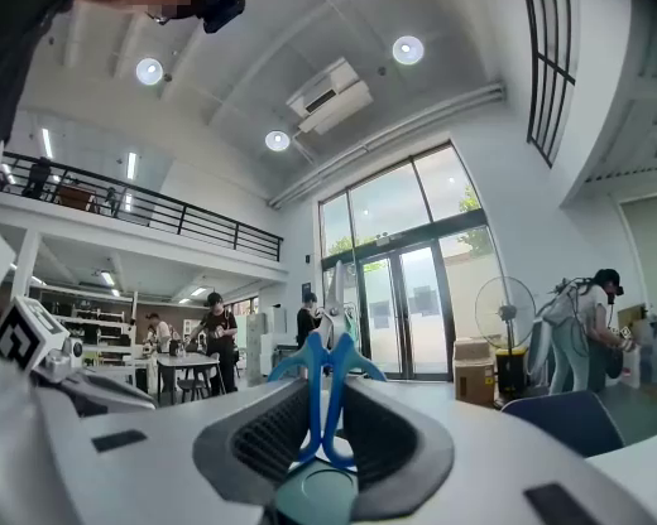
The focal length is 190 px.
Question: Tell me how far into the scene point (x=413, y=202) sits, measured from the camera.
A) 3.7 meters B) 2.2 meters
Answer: A)

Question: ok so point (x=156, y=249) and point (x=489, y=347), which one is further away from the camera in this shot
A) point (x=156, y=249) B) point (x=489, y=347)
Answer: A)

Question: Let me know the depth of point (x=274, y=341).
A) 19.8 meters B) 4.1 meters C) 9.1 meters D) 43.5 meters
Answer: B)

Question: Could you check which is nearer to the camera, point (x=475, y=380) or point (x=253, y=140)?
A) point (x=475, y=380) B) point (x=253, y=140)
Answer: A)

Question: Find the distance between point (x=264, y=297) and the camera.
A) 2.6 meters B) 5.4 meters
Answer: B)

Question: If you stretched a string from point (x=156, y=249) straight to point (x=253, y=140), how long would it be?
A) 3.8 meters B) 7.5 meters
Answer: A)

